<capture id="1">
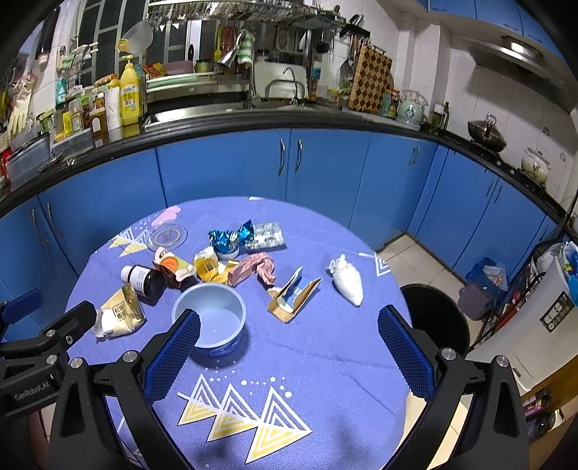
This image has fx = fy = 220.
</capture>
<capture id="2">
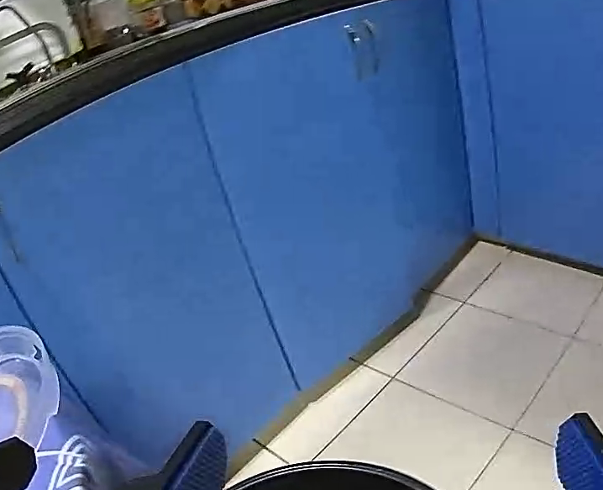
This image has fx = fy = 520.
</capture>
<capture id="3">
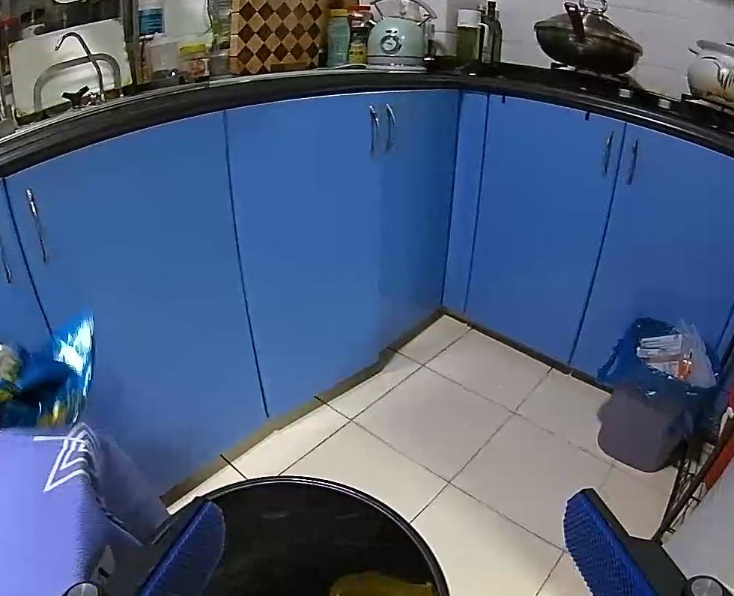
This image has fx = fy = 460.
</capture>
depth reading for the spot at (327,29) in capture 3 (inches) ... 50.5
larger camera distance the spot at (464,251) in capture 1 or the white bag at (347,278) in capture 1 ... spot at (464,251) in capture 1
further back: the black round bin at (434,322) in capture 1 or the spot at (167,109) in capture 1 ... spot at (167,109) in capture 1
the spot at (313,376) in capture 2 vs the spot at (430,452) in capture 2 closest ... spot at (430,452) in capture 2
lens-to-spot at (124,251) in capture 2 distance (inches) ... 28.8
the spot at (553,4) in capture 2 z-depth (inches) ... 36.0
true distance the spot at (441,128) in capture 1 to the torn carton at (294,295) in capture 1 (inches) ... 71.9
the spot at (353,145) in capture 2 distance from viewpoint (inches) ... 38.9
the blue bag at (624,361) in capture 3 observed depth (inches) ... 36.1
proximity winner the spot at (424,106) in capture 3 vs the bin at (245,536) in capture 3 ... bin at (245,536) in capture 3
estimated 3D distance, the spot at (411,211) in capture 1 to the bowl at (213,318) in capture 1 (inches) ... 57.3
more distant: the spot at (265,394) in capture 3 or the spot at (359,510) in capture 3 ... spot at (265,394) in capture 3
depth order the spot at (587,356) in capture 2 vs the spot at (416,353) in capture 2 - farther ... spot at (416,353) in capture 2
